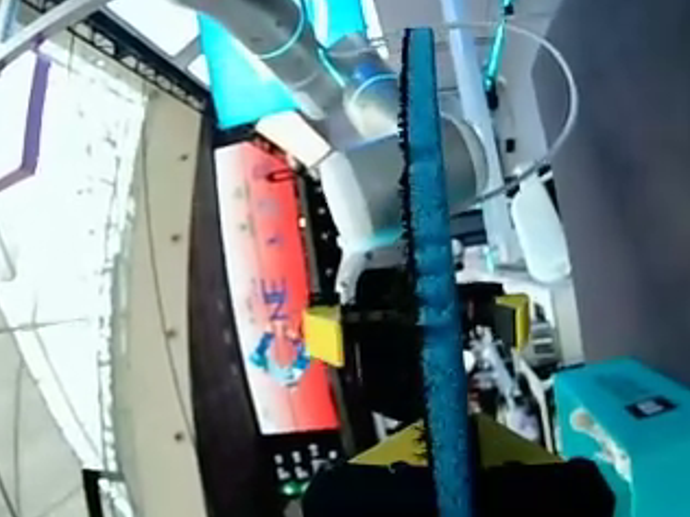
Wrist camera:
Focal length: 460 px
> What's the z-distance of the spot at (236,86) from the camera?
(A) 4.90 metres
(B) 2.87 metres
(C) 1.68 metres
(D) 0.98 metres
(C) 1.68 metres
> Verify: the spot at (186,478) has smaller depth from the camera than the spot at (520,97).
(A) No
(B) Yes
(A) No
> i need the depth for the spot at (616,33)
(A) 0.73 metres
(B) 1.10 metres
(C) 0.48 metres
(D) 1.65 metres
(C) 0.48 metres
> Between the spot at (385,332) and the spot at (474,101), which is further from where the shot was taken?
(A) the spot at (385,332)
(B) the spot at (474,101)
(B) the spot at (474,101)
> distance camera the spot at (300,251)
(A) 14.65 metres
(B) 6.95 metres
(B) 6.95 metres
